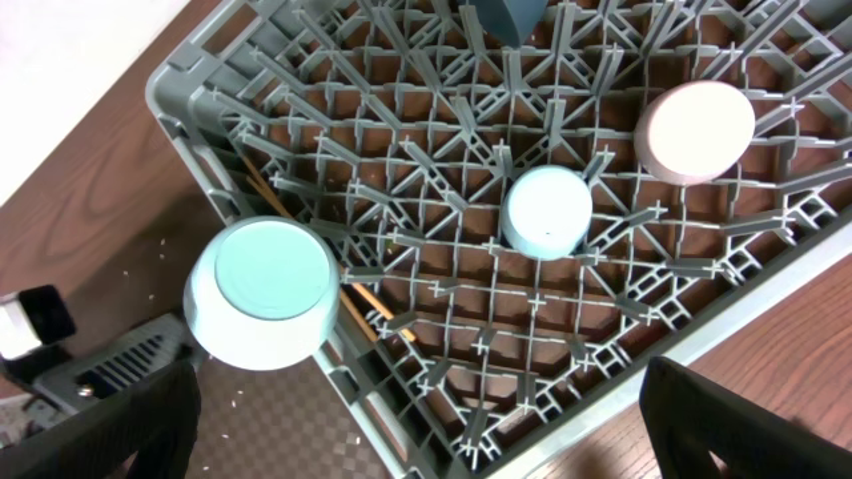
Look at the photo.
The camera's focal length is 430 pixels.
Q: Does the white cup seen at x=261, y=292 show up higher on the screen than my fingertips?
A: yes
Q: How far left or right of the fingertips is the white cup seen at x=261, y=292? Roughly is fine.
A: left by 11 cm
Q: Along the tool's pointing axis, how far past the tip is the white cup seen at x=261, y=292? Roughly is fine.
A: 19 cm
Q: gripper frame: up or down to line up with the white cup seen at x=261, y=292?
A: down
